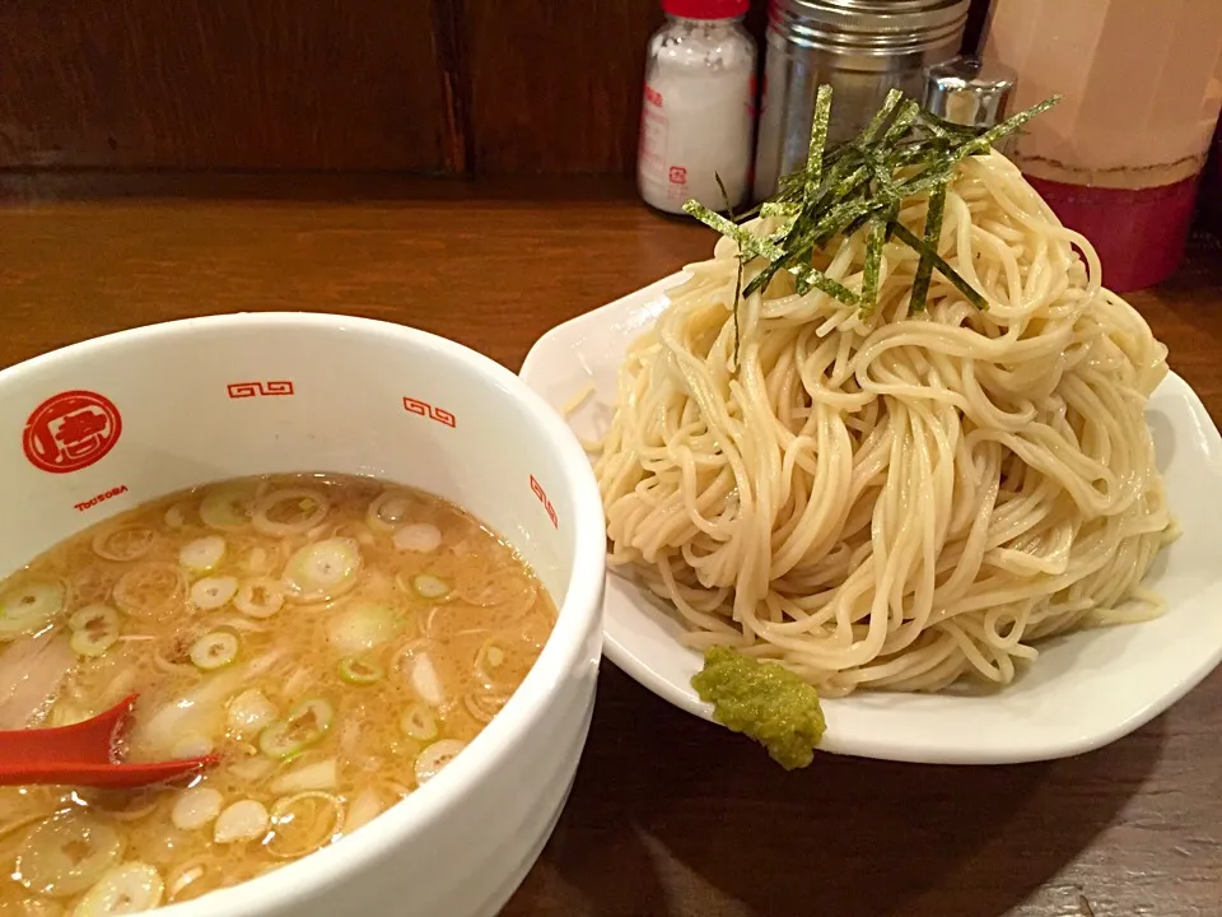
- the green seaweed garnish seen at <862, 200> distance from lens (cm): 51.1
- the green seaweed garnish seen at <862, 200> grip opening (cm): 8.1
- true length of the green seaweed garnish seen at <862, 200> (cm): 12.7
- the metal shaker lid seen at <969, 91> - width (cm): 3.4
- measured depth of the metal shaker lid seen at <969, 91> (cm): 59.0
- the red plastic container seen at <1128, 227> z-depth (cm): 67.2
